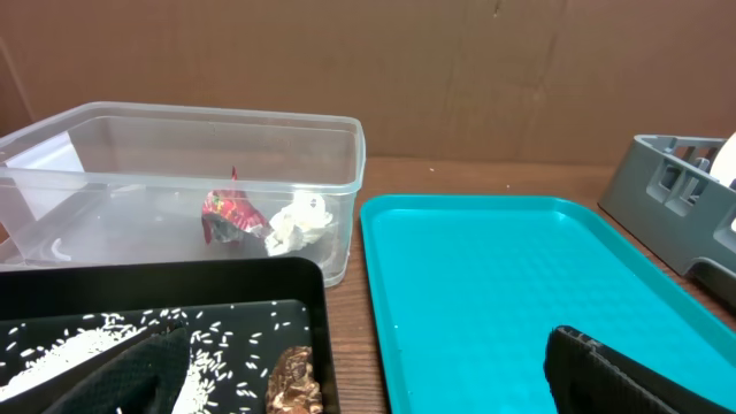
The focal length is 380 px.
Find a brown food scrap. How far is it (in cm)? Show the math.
Position in the image: (292, 396)
Opposite edges: (269, 380), (314, 380)
Span in pixels = 314 - 269 = 45 px
Actual span ~ 2.8 cm
Distance from the camera = focal length * actual span / span in pixels = 380 * 2.8 / 45 = 23.6 cm
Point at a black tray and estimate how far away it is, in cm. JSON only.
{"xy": [58, 293], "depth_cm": 28.0}
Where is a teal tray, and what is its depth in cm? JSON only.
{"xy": [497, 268], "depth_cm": 38.5}
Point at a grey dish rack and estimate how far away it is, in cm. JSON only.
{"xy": [668, 201], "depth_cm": 42.5}
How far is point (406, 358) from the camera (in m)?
0.283
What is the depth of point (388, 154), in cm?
62.2
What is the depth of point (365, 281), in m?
0.356
